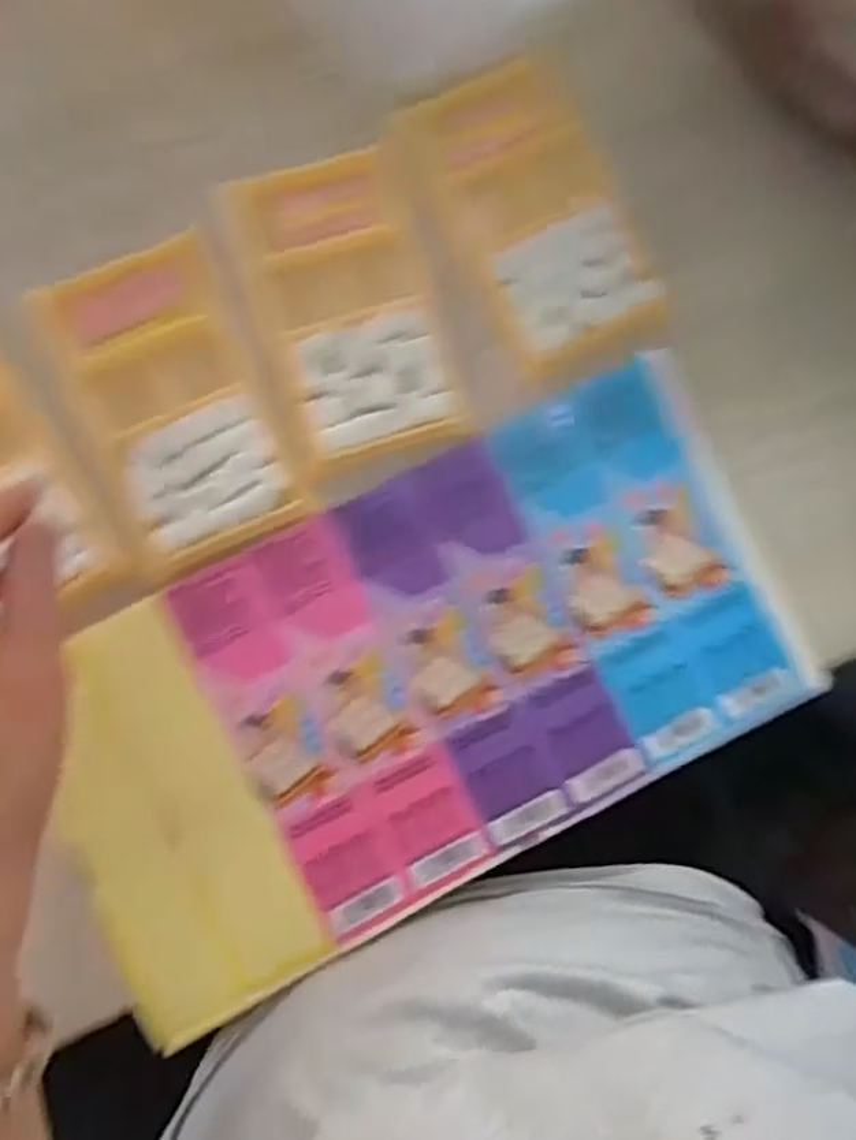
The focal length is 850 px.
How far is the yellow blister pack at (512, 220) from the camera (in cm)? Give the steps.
Edges: (463, 80), (606, 364)
Real size: about 14.1 cm
Apparent size = sqrt((606 - 463)^2 + (364 - 80)^2) = 318 px
Distance from the camera = focal length * real size / apparent size = 850 * 14.1 / 318 = 37.7 cm
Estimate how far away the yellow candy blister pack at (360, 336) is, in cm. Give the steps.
Edges: (299, 166), (390, 458)
Real size: about 13.4 cm
Apparent size = sqrt((390 - 299)^2 + (458 - 166)^2) = 306 px
Distance from the camera = focal length * real size / apparent size = 850 * 13.4 / 306 = 37.2 cm
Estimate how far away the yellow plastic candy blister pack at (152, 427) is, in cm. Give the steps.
Edges: (105, 263), (229, 553)
Real size: about 13.5 cm
Apparent size = sqrt((229 - 105)^2 + (553 - 263)^2) = 315 px
Distance from the camera = focal length * real size / apparent size = 850 * 13.5 / 315 = 36.4 cm
